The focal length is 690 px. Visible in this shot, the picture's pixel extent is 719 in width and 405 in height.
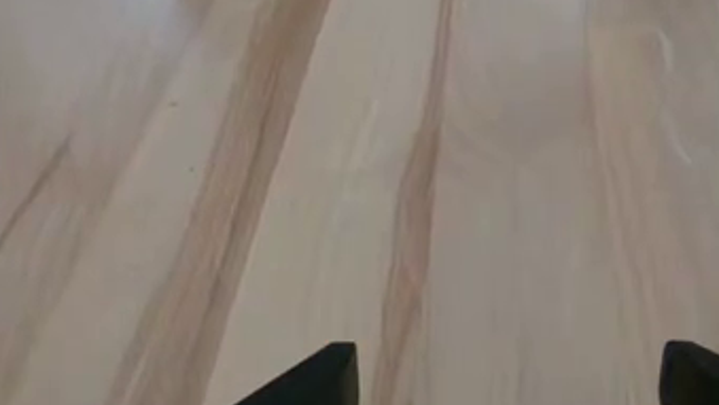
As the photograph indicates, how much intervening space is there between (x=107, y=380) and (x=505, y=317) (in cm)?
9.4

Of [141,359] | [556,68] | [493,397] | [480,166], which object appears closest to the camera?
[493,397]

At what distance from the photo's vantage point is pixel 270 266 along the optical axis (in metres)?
0.180

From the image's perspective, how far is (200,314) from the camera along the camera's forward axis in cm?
17.2

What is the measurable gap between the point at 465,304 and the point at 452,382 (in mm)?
21

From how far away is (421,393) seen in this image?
0.484 feet

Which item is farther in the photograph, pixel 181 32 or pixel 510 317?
pixel 181 32

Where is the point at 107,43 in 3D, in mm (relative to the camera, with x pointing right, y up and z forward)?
(-90, 57, 265)

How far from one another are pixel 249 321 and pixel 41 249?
0.067 m

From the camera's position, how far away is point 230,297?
0.174 m

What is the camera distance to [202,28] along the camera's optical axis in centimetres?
26.4

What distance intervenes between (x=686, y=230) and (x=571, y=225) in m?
0.029

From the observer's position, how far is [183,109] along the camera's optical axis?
232 mm

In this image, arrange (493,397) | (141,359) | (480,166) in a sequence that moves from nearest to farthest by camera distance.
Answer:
(493,397) → (141,359) → (480,166)

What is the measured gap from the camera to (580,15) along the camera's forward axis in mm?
237

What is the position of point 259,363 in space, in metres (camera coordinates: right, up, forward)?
(-0.022, -0.037, 0.160)

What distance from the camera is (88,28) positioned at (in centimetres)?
27.4

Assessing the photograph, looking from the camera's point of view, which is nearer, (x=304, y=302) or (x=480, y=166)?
(x=304, y=302)

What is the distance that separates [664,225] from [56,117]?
0.192 metres

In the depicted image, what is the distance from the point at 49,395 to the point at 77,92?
0.389ft

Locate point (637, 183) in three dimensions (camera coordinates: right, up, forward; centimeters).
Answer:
(7.6, 0.5, 18.0)

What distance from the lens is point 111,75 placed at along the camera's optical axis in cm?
25.1

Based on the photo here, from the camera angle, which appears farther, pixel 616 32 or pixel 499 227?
pixel 616 32
